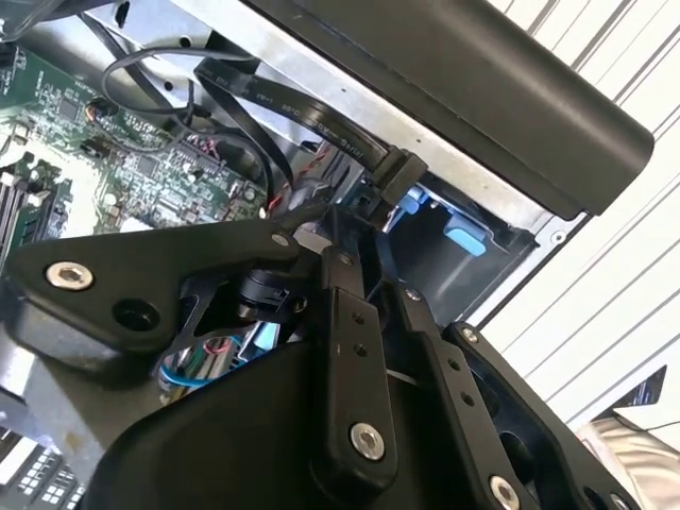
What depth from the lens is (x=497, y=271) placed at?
0.166m

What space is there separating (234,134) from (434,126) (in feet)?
0.597

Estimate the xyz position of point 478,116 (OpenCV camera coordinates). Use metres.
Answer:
(0.043, -0.042, 0.129)

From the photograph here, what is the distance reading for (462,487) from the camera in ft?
0.217

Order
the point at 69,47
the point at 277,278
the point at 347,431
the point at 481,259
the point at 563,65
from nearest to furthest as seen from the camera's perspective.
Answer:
the point at 347,431
the point at 277,278
the point at 563,65
the point at 481,259
the point at 69,47

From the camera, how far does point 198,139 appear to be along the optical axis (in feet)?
0.927

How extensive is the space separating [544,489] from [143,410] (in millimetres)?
78

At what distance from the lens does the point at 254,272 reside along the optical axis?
10.3 centimetres

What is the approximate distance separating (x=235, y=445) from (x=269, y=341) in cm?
12.1

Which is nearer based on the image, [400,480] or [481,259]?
[400,480]

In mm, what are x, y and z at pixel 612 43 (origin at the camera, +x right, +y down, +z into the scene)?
(172, -132, 261)

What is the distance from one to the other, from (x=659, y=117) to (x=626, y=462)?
625 mm

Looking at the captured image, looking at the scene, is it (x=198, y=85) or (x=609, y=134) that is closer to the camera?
(x=609, y=134)

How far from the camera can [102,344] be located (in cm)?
6.3

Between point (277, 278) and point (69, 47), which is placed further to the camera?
point (69, 47)

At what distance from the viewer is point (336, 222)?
0.145m

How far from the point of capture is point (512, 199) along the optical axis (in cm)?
14.1

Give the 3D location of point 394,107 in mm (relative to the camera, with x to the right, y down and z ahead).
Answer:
(17, -45, 129)

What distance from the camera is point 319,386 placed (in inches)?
2.98

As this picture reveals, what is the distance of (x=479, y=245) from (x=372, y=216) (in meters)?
0.041

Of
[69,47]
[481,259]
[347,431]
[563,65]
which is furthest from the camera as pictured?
[69,47]

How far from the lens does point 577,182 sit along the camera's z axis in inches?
5.37

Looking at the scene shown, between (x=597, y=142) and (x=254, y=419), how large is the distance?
5.17 inches
